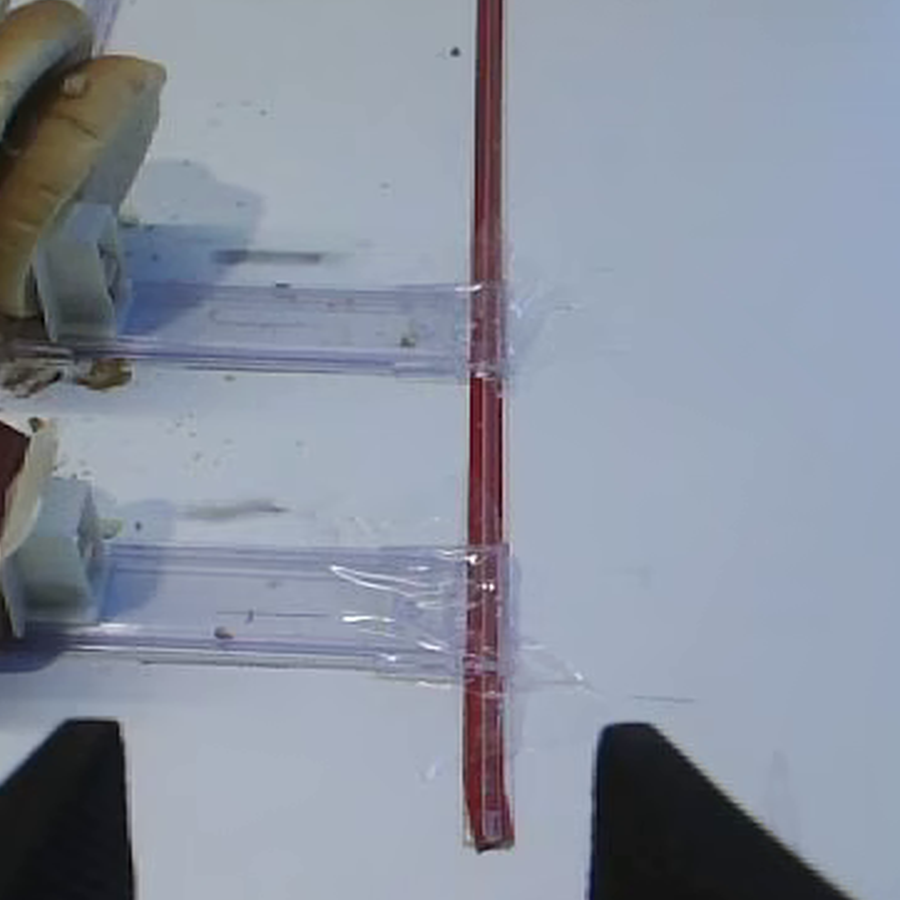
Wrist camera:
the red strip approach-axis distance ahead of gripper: 23.8 centimetres.
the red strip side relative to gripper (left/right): Right.
